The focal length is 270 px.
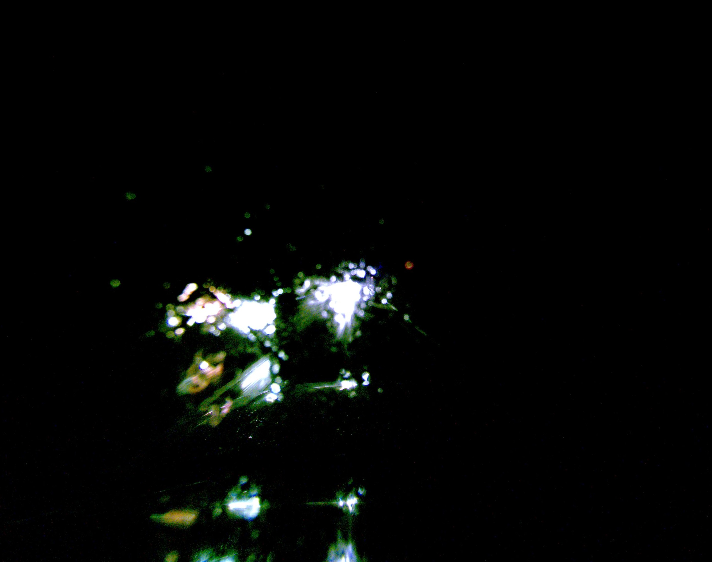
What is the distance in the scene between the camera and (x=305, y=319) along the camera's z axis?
10085 mm

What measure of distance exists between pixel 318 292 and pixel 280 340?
28674 millimetres

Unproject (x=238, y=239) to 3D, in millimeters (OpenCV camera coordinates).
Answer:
(-24879, -7929, 53841)

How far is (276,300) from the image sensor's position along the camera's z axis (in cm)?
797

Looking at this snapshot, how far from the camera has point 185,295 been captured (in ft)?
139

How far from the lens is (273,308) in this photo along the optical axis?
7887mm

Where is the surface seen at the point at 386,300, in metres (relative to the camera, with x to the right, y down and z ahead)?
(1.91, 1.62, 20.28)

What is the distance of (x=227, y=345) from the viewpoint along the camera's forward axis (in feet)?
23.4

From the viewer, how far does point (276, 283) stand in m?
9.47

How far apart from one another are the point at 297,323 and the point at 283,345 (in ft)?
9.06

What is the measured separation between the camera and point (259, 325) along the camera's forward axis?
296 inches

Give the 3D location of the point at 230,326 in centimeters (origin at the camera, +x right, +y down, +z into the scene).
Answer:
(-360, 129, 735)

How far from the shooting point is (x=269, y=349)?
6006 millimetres

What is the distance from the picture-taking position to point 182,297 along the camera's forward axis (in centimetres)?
3964
